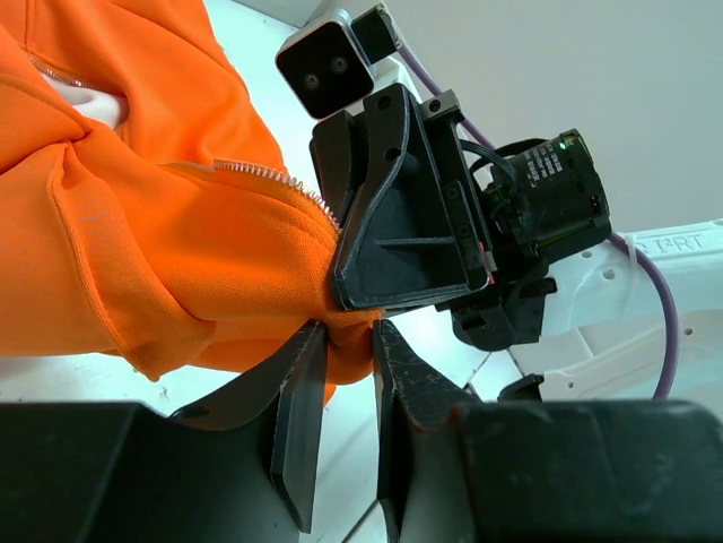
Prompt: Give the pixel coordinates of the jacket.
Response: (x=168, y=249)

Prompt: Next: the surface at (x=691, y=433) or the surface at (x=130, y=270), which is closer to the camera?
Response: The surface at (x=691, y=433)

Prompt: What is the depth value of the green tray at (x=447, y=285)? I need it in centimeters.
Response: No green tray in view

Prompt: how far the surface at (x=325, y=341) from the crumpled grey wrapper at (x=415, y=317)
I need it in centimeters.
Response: No crumpled grey wrapper in view

